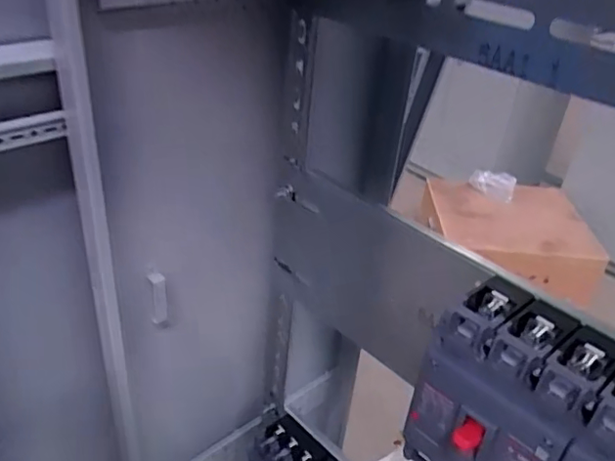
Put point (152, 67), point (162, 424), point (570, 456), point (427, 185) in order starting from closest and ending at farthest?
point (570, 456)
point (152, 67)
point (162, 424)
point (427, 185)

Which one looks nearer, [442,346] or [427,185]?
[442,346]

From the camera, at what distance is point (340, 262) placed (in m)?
0.583

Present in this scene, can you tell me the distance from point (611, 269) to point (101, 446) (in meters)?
2.318

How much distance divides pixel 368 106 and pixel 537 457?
409 millimetres

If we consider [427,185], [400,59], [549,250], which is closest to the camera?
[400,59]

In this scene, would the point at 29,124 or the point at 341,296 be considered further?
the point at 341,296

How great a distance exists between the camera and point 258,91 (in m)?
0.580

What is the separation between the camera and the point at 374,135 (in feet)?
2.280

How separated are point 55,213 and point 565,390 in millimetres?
422

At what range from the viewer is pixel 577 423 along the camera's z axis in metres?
0.348

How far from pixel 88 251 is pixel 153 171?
182 mm

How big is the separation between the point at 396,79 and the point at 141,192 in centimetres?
32.0

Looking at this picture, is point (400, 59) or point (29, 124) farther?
point (400, 59)

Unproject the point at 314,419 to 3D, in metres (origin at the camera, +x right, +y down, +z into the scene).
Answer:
(0.011, 0.297, 0.887)

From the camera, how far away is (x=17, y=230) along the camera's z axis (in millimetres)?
474

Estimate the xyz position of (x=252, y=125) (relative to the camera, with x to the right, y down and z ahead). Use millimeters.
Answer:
(-58, -111, 616)

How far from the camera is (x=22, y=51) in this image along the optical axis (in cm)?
39.6

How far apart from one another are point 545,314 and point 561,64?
16.6cm

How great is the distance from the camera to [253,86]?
1.881 ft

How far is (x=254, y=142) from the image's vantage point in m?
0.635

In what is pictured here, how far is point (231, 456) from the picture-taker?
792 millimetres

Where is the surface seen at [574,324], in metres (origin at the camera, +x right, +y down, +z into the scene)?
(0.181, 0.064, 0.391)
